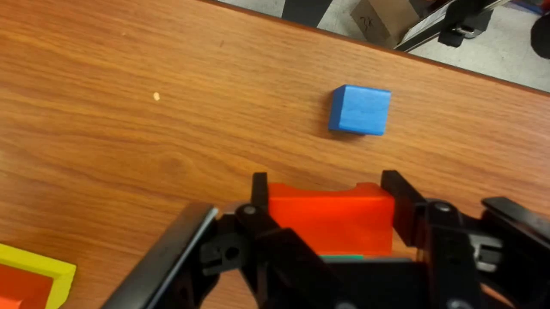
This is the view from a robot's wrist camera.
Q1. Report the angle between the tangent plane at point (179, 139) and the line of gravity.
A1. About 90°

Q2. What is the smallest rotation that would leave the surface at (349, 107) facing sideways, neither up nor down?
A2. About 88°

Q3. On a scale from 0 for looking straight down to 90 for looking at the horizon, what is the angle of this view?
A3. About 5°

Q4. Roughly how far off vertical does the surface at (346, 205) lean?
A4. About 86°

